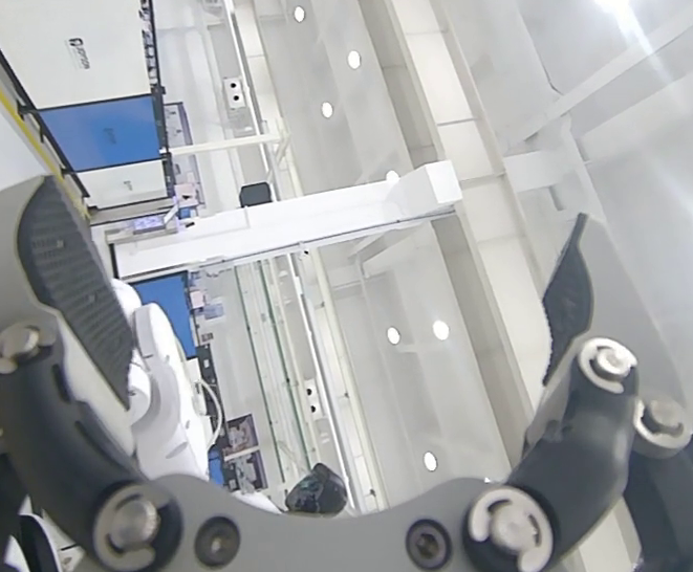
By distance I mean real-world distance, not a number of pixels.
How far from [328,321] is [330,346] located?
36.4cm

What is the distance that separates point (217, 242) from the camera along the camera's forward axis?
20.314 feet

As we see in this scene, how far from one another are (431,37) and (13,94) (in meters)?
4.22

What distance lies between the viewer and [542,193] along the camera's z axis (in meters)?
5.13

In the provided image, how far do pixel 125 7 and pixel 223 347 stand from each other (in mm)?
5654

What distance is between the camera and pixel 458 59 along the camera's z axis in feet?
17.40

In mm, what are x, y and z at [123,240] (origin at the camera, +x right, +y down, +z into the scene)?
(-2780, -547, 6111)

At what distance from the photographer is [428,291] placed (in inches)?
252.40

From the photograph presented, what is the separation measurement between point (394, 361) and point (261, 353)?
2.01 m

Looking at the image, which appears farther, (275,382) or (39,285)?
(275,382)

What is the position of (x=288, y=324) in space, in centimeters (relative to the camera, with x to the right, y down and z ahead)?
(-86.5, 56.6, 781.5)

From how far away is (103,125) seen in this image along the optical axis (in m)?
3.86

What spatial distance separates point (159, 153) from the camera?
4.45 m

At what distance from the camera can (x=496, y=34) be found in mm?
4864

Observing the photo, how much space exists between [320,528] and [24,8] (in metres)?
3.36

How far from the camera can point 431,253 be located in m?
6.17

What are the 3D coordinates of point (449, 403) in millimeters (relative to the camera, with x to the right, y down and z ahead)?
(1241, 1403, 6497)

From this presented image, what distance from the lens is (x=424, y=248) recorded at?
20.619ft

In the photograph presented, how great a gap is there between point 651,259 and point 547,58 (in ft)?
6.76

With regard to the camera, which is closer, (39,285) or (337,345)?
(39,285)
